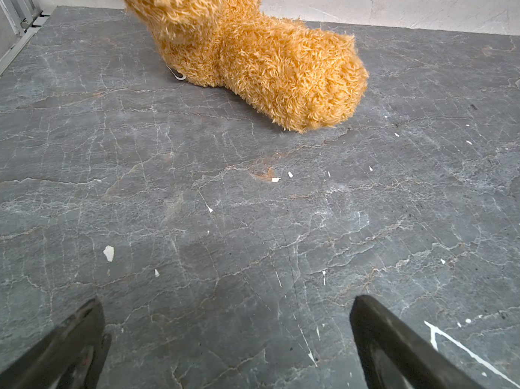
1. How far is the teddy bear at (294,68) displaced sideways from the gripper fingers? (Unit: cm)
4.4 centimetres to the right
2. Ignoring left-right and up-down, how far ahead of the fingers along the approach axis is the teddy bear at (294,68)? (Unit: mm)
119 millimetres
